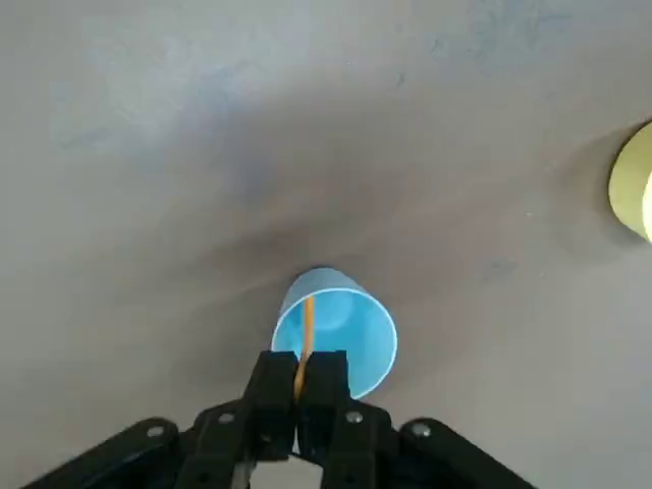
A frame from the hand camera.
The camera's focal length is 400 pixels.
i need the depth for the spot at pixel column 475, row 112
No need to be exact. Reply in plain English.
Estimated at 11 in.
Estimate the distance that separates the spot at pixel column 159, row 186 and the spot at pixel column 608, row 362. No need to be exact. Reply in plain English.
approx 18 in
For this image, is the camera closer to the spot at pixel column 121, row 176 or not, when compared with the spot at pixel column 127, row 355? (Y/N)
Y
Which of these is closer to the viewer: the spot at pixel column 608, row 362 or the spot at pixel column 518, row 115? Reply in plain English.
The spot at pixel column 518, row 115 is closer to the camera.
